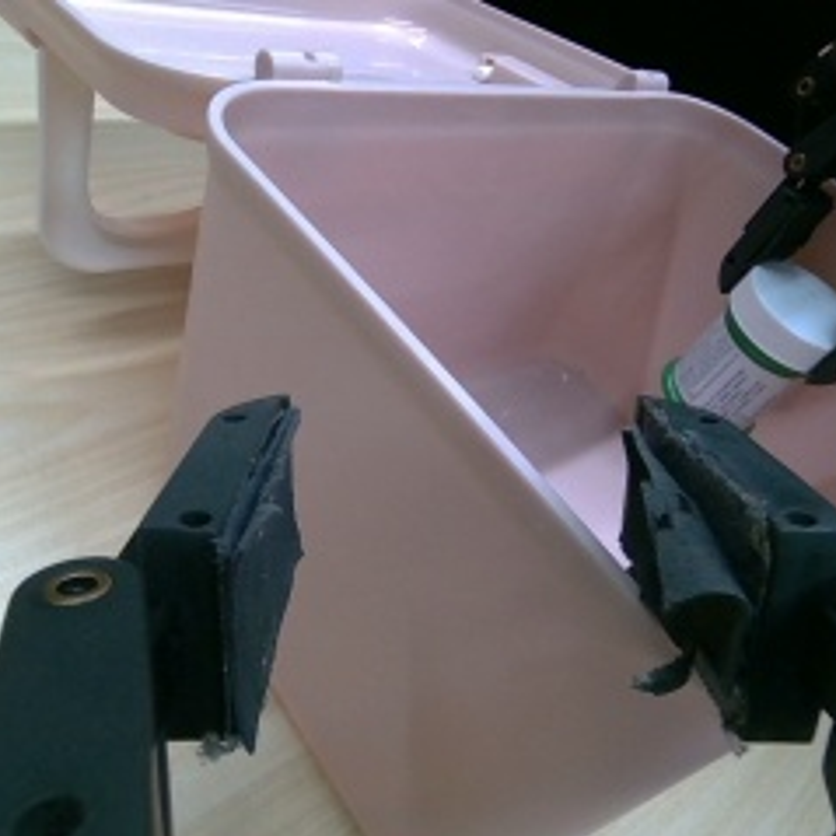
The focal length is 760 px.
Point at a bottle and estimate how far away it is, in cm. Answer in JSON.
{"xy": [788, 320], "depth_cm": 23.9}
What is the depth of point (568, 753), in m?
0.111
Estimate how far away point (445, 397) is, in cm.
10.2
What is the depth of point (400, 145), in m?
0.209
